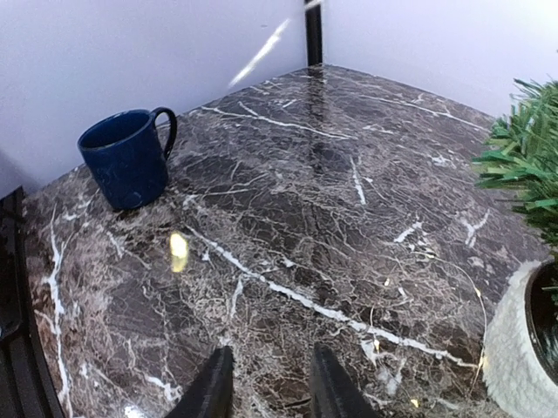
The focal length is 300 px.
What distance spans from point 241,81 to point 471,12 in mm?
496

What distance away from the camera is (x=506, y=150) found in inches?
3.53

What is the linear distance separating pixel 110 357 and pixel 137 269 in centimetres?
8.5

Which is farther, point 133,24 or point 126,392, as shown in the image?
point 133,24

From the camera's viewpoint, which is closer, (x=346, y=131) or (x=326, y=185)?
(x=326, y=185)

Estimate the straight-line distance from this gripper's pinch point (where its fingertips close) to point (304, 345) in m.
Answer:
0.10

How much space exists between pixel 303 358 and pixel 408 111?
1.380 ft

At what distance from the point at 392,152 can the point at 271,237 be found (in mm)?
199

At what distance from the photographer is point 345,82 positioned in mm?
556

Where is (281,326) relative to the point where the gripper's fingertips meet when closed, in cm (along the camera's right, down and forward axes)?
(0.7, 3.0, 10.6)

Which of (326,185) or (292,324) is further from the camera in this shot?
(326,185)

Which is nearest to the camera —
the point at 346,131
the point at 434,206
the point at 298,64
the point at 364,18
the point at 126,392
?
the point at 126,392

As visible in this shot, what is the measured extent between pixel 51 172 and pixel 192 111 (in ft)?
0.91

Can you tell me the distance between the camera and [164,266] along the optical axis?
249 mm

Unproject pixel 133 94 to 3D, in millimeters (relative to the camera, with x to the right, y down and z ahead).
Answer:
(-244, -205, 467)

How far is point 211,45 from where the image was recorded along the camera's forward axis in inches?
20.58

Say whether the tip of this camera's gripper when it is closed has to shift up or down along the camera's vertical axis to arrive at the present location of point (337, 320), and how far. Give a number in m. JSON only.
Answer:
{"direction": "down", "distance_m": 0.027}

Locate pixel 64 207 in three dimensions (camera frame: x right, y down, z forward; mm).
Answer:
(-271, -3, 327)

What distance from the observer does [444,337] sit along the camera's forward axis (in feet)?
0.57

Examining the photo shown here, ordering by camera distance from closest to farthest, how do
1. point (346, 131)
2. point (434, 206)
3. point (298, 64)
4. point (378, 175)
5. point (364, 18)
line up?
point (434, 206) → point (378, 175) → point (346, 131) → point (364, 18) → point (298, 64)

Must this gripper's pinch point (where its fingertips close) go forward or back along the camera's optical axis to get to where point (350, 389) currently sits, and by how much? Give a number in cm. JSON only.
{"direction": "back", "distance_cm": 2.5}

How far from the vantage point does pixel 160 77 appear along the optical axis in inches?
19.15

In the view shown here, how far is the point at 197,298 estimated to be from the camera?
0.22m

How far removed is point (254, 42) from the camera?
58.2 centimetres

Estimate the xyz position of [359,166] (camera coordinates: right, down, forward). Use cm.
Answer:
(10.2, -4.9, 33.2)

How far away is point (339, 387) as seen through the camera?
0.232 ft

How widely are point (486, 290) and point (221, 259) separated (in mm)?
227
